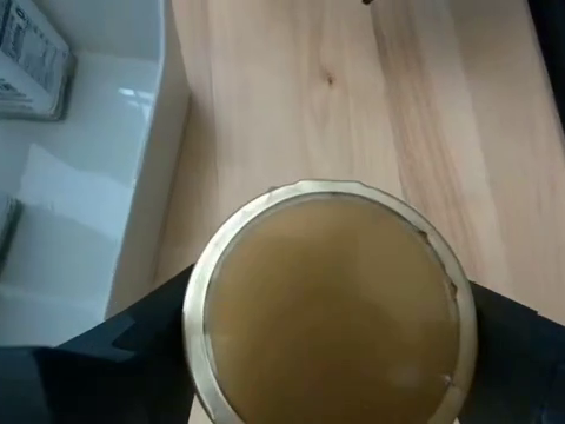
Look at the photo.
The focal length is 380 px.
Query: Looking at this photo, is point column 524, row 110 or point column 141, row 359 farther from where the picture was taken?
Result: point column 524, row 110
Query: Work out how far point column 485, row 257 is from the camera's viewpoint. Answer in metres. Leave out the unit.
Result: 0.192
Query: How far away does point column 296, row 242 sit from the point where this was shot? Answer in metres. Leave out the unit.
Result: 0.077
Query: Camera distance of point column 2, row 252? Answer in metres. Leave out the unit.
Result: 0.184
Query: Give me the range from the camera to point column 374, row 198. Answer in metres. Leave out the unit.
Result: 0.080
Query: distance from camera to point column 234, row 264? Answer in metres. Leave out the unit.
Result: 0.076
